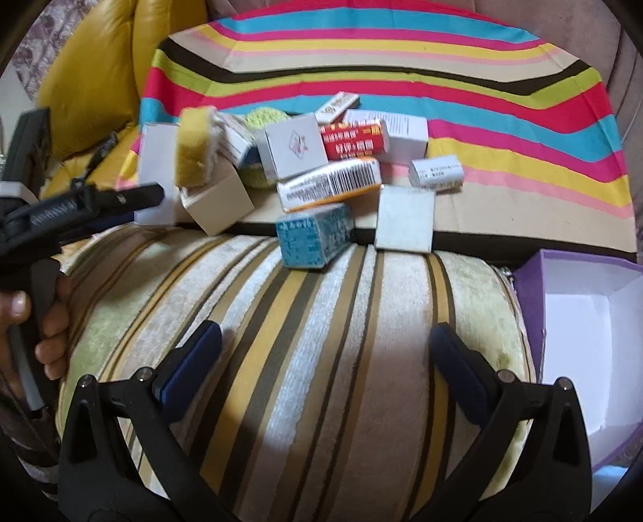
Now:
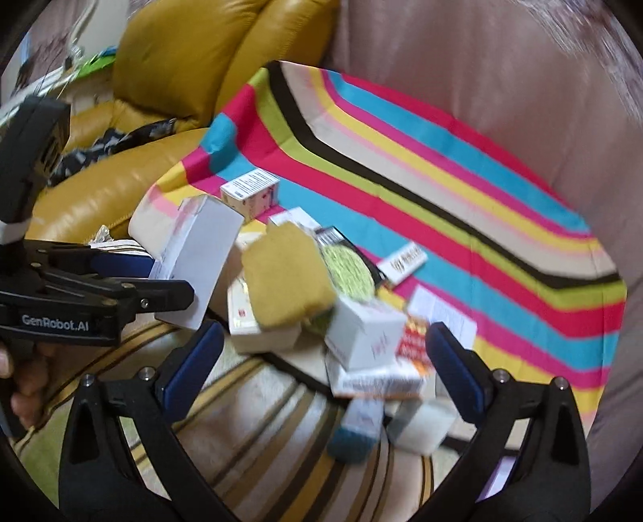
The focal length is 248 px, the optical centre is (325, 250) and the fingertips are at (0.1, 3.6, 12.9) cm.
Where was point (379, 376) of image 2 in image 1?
[318, 175]
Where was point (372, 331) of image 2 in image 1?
[278, 130]
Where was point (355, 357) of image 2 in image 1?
[279, 163]
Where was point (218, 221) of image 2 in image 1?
[158, 137]
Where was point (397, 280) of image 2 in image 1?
[331, 119]
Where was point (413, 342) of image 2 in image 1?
[342, 137]
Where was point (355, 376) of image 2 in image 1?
[293, 184]
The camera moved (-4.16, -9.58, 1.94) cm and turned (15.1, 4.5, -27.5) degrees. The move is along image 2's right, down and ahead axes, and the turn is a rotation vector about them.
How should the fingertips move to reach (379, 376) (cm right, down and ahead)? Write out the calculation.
In image 1: (318, 175)
Lens distortion: too large to triangulate
Depth ≈ 15.2 cm
Right of the camera ≈ 3.7 cm
Down from the camera ≈ 8.7 cm
From the fingertips = (right, down, depth) - fingertips = (3.7, 8.7, 15.2) - (0.1, 3.6, 12.9) = (3.6, 5.1, 2.3) cm
Between the fingers? no
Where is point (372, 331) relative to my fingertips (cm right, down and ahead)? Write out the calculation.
In image 1: (278, 130)
Lens distortion: too large to triangulate
Depth ≈ 14.6 cm
Right of the camera ≈ 3.0 cm
Down from the camera ≈ 5.1 cm
From the fingertips = (right, down, depth) - fingertips = (3.0, 5.1, 14.6) - (0.1, 3.6, 12.9) = (2.9, 1.5, 1.7) cm
Between the fingers? maybe
